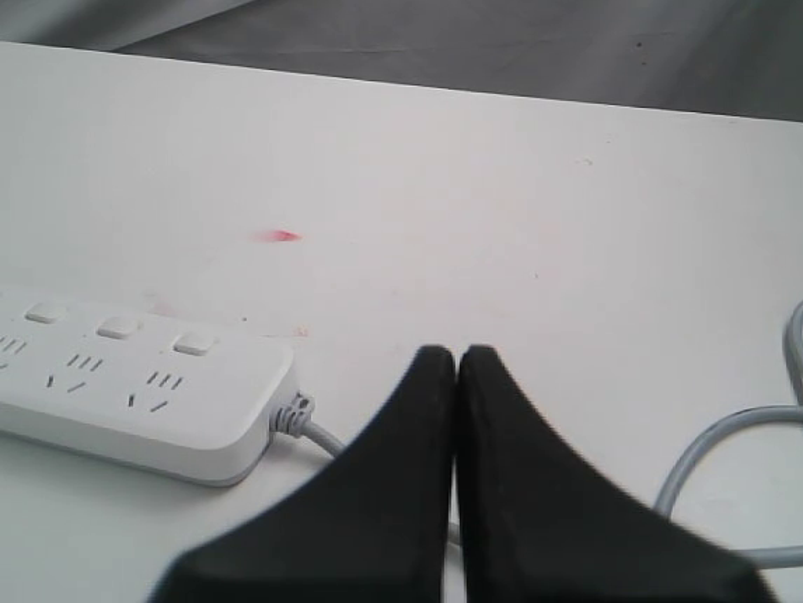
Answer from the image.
Input: fingertips to the power strip seen at x=170, y=396, forward component along the approach axis only?
Output: 0.167 metres
Input: Would the red stain seen at x=269, y=237 remain out ahead of the end effector after it moves 0.2 metres forward?
Output: yes
Input: Before grasping the power strip seen at x=170, y=396, should you move the gripper right?
Output: no
